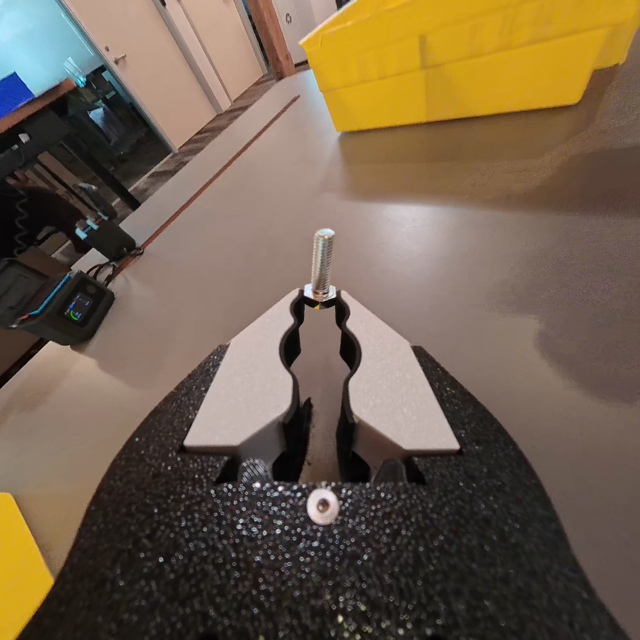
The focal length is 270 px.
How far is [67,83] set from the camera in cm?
111.3

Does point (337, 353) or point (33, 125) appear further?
point (33, 125)

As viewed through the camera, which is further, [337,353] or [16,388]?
[16,388]

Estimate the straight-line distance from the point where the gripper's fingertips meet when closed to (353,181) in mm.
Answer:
210

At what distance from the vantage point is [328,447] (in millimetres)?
153

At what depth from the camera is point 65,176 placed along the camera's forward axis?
2.829 meters

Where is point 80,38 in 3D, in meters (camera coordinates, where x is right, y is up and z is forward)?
(-2.363, 2.781, 2.653)

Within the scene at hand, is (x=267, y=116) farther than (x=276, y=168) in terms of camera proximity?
Yes

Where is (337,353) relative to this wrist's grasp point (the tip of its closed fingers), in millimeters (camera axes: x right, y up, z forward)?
(12, -38, 33)

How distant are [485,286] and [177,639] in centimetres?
19.7

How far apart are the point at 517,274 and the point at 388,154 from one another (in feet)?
0.711

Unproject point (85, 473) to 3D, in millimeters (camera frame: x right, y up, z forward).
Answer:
(-178, -117, 204)

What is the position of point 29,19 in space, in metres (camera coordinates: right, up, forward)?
(-2.575, 2.664, 2.378)

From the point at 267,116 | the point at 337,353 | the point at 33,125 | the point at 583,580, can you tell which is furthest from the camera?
the point at 33,125

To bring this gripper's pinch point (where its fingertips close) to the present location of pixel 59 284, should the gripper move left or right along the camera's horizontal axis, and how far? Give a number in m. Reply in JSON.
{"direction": "left", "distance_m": 0.287}

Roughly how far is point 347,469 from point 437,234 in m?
0.182

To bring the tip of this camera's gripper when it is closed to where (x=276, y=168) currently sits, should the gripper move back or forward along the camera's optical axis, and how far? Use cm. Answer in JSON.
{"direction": "forward", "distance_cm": 24.9}

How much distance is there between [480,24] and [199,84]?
4.736 metres

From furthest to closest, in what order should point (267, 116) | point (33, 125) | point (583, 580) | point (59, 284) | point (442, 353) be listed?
1. point (33, 125)
2. point (267, 116)
3. point (59, 284)
4. point (442, 353)
5. point (583, 580)

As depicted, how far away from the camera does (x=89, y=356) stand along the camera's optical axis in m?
0.292

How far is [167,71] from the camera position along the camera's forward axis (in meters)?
3.227

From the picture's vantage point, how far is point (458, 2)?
219 millimetres

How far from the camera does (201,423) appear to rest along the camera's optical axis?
0.224 ft

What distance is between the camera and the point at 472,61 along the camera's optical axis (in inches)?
9.68

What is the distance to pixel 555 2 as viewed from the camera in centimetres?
19.6

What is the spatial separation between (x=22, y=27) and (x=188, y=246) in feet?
13.135

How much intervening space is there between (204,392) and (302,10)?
4.871 metres
